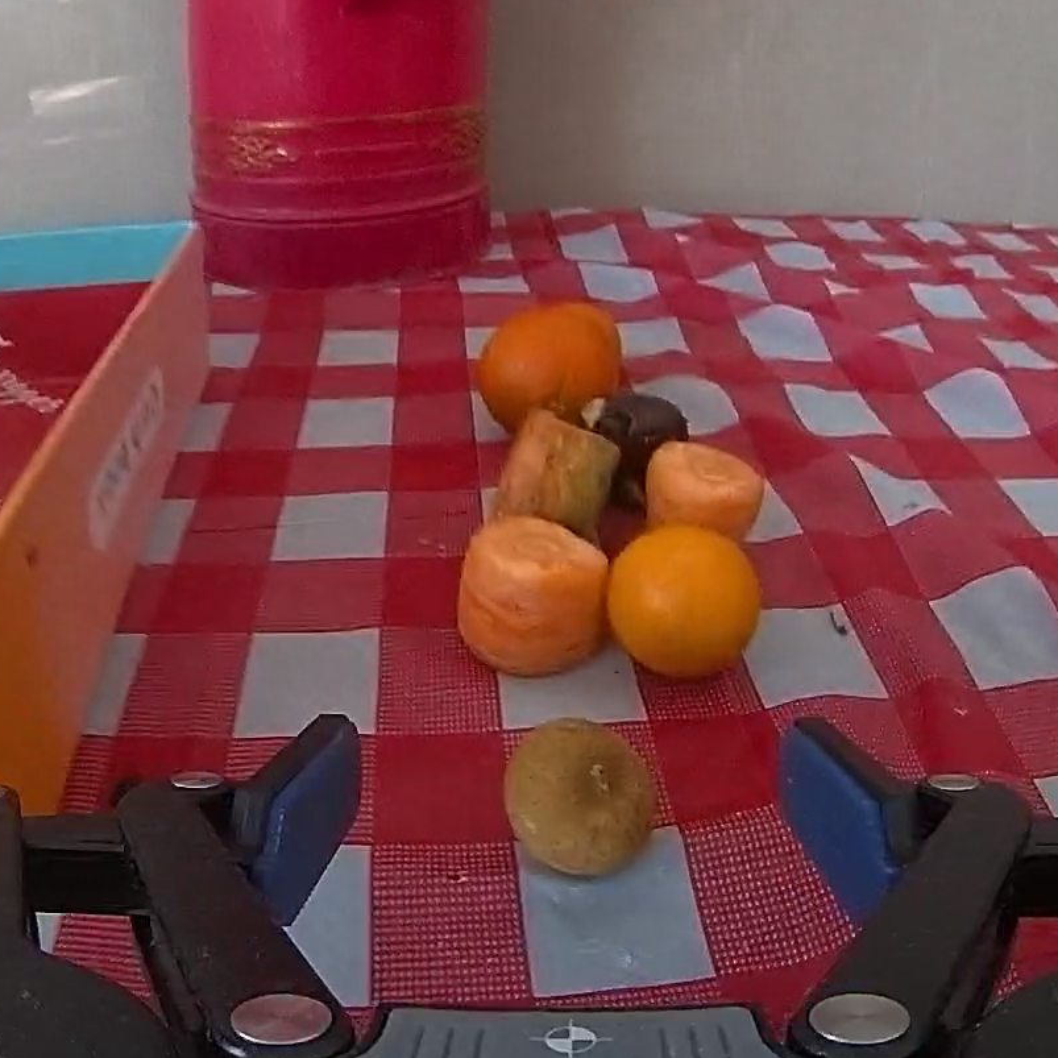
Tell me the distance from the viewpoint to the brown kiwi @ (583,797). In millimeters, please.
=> 161 millimeters
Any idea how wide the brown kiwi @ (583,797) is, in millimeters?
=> 27 millimeters
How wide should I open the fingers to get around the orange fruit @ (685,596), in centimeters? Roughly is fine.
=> 3 centimeters
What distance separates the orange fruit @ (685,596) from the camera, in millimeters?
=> 203 millimeters
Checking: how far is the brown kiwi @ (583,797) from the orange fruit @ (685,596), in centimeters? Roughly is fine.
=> 6 centimeters
